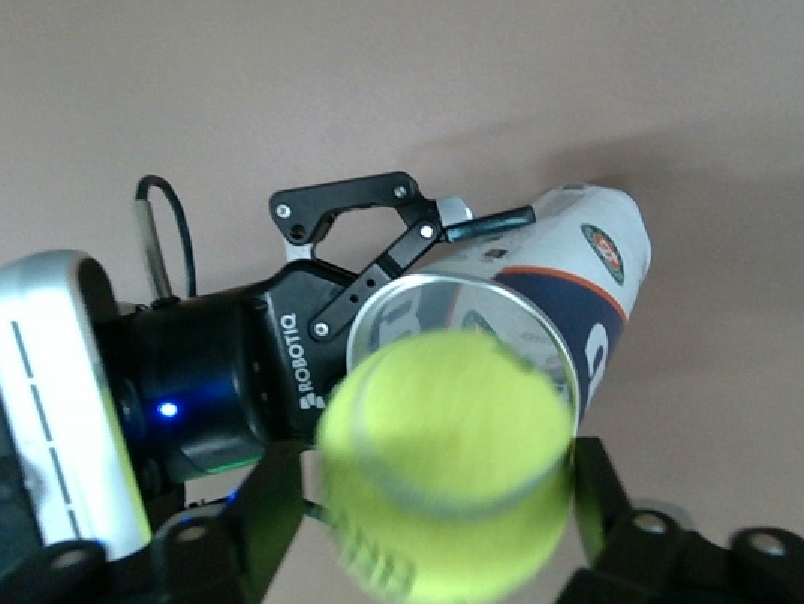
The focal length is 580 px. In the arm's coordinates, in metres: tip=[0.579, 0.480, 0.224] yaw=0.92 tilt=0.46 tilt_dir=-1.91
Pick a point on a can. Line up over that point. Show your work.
Can: at (553, 285)
Spot straight below the gripper: (437, 457)
Error right in the picture ≈ 0.021 m
Error up in the picture ≈ 0.041 m
Picture right, in the arm's axes = (cos(yaw), sin(yaw)) = (cos(0.92), sin(0.92)) = (0.606, 0.796)
Picture up, in the arm's axes = (-sin(yaw), cos(yaw)) = (-0.796, 0.606)
Move = error right · picture right + error up · picture up = 0.021 · (0.606, 0.796) + 0.041 · (-0.796, 0.606) = (-0.020, 0.042) m
Target = tip + move = (0.579, 0.480) + (-0.020, 0.042) = (0.559, 0.522) m
Length of the move = √((-0.020)² + 0.042²) = 0.047 m
Already lined up (within 0.02 m)? 0.047 ≥ 0.02, so no
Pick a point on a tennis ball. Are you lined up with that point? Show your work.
Tennis ball: at (443, 442)
Spot straight below the gripper: (437, 457)
Error right in the picture ≈ 0.013 m
Error up in the picture ≈ 0.020 m
Picture right, in the arm's axes = (cos(yaw), sin(yaw)) = (cos(0.92), sin(0.92)) = (0.606, 0.796)
Picture up, in the arm's axes = (-sin(yaw), cos(yaw)) = (-0.796, 0.606)
Move = error right · picture right + error up · picture up = 0.013 · (0.606, 0.796) + 0.020 · (-0.796, 0.606) = (-0.008, 0.022) m
Target = tip + move = (0.579, 0.480) + (-0.008, 0.022) = (0.571, 0.502) m
Length of the move = √((-0.008)² + 0.022²) = 0.023 m
Lined up (within 0.02 m)? 0.023 ≥ 0.02, so no
